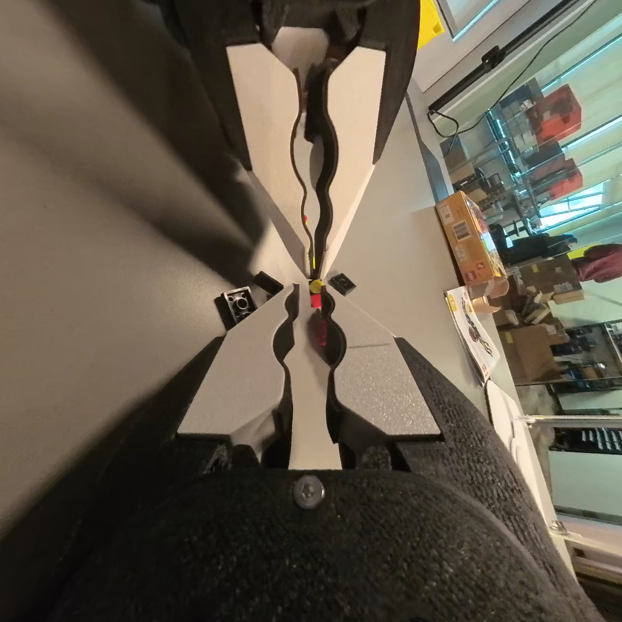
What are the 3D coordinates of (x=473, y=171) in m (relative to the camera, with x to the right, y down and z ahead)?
(2.057, -1.774, 3.311)

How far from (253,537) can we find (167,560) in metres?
0.014

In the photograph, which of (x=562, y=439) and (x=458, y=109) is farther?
(x=562, y=439)

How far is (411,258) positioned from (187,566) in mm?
337

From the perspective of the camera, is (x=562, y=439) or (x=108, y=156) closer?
(x=108, y=156)

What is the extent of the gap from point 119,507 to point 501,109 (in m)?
4.081

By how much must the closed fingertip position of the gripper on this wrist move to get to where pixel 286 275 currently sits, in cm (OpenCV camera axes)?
(-1.6, -0.9, 1.6)

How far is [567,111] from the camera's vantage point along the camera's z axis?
2.863 m

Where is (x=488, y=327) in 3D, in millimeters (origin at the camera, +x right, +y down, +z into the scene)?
(339, 31, 497)

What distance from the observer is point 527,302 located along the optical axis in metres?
2.288

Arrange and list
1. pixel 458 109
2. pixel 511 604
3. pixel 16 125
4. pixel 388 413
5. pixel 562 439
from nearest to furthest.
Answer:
pixel 511 604, pixel 388 413, pixel 16 125, pixel 458 109, pixel 562 439

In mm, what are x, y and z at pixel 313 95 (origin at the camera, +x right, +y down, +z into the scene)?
(1, -102, 123)

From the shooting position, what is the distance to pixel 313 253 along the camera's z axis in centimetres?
15.0

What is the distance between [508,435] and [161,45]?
1.810ft

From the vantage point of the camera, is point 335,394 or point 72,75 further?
point 72,75

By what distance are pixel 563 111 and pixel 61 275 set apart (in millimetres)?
4551

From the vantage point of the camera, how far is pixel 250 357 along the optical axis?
3.42 inches

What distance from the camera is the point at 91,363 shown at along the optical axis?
9.2 centimetres

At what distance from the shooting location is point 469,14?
2.386 m

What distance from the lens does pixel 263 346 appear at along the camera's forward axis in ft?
0.302

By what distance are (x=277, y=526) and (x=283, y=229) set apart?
0.120m

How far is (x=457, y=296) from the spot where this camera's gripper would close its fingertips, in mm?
336

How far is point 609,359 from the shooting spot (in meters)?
4.734

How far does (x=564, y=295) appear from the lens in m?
3.105

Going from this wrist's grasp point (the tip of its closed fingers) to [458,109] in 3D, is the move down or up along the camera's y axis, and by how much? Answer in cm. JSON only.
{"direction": "up", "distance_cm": 216.2}

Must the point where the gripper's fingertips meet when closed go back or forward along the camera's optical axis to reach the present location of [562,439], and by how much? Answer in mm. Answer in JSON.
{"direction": "forward", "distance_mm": 3802}

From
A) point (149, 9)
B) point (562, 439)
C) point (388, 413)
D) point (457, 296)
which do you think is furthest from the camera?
point (562, 439)
